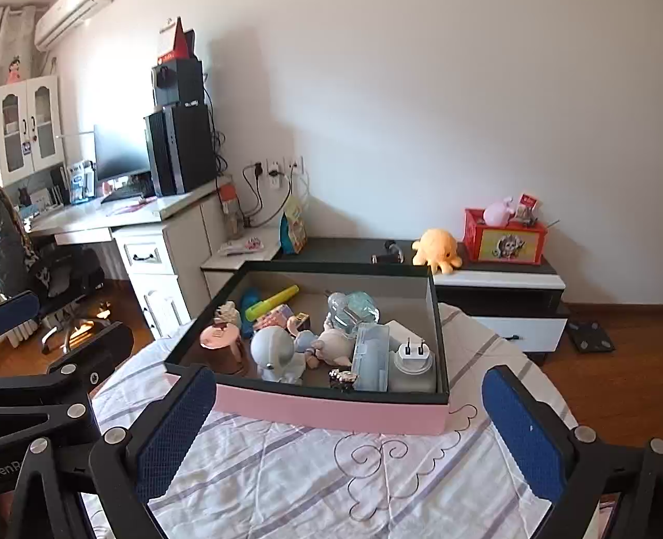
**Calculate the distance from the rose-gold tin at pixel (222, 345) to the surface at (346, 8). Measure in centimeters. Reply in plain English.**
~139.6 centimeters

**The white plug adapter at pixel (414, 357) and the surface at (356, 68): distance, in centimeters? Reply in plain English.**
Around 126.6 centimeters, point to point.

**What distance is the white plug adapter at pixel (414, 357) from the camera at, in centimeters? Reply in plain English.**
Roughly 27.7 centimeters from the viewpoint.

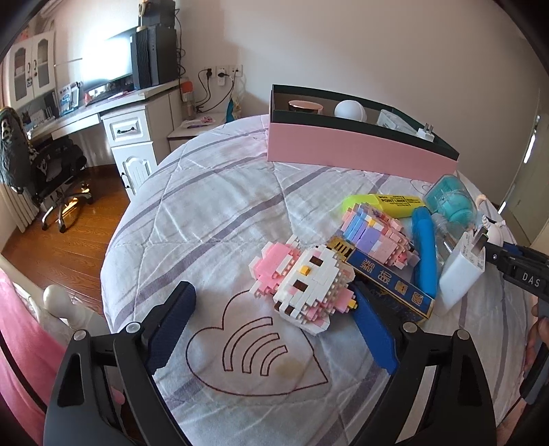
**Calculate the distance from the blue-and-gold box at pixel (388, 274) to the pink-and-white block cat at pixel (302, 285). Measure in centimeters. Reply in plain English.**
~5.4 centimeters

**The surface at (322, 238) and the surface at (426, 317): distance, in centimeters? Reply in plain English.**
Around 9.0 centimeters, point to point.

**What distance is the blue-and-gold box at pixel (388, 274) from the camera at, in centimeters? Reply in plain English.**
Roughly 10.6 centimeters from the viewpoint.

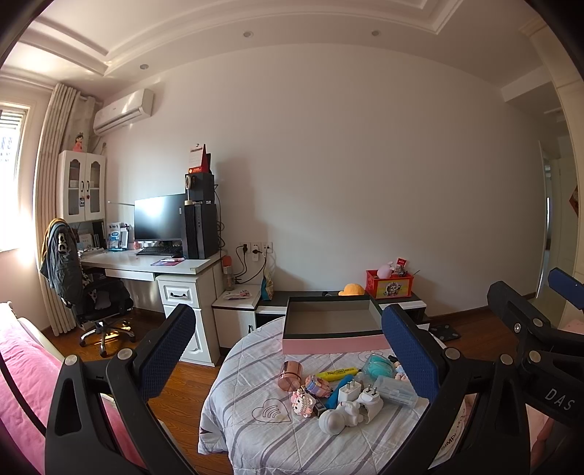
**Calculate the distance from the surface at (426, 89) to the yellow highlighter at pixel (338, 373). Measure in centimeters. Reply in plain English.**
~231.6 centimeters

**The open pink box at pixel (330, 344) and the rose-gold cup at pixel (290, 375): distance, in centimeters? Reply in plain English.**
Around 15.1 centimeters, point to point.

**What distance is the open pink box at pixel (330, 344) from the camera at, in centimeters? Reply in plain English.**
Roughly 48.9 centimeters from the viewpoint.

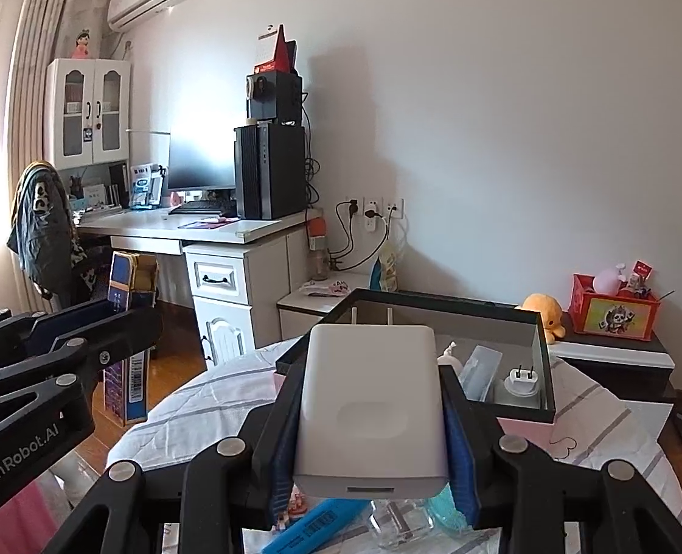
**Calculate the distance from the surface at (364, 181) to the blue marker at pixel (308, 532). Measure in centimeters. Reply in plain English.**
~144.3 centimeters

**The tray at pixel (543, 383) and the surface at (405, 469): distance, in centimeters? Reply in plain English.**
Around 31.9 centimeters, point to point.

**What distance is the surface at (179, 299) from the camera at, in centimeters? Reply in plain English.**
Roughly 230.9 centimeters from the viewpoint.

